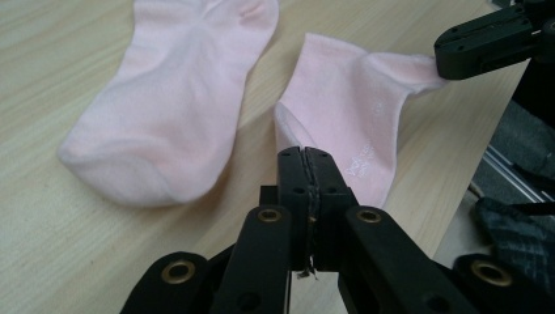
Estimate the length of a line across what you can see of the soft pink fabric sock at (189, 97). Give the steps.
True size ≈ 7.6 cm
Endpoints: (122, 63), (236, 121)
Size in the image = √((236 - 122)² + (121 - 63)²) = 128 px
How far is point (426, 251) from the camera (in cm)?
16.9
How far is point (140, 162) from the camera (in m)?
0.121
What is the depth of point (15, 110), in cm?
14.3
